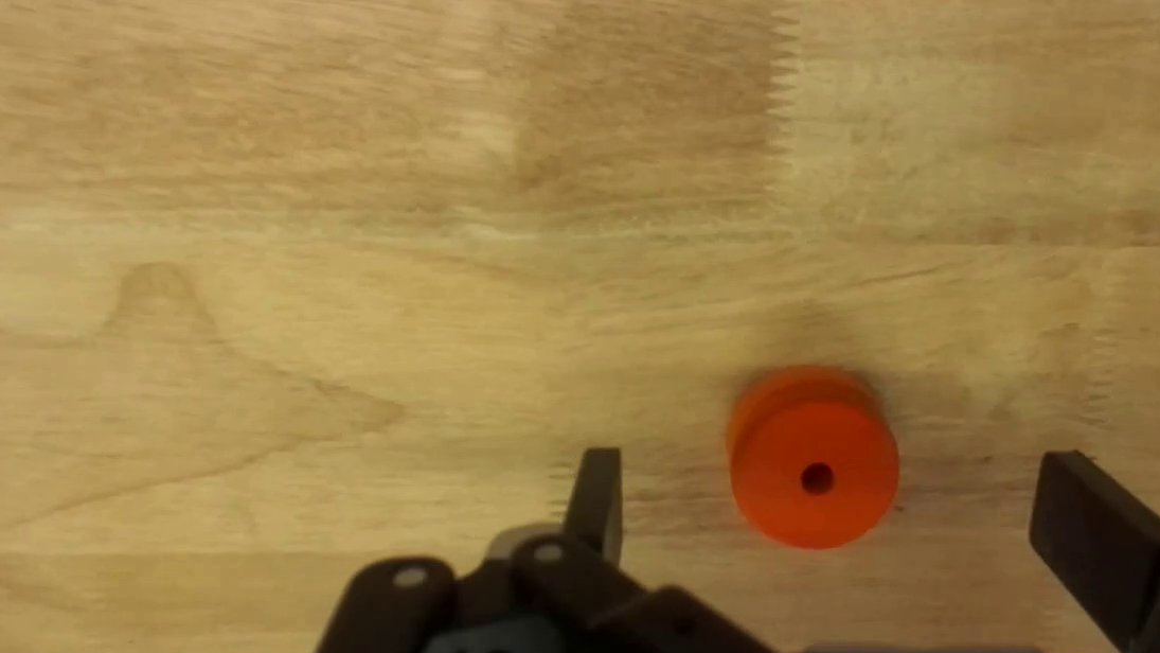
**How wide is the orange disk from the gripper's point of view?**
approx. 3.6 cm

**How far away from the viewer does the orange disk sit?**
approx. 16.7 cm

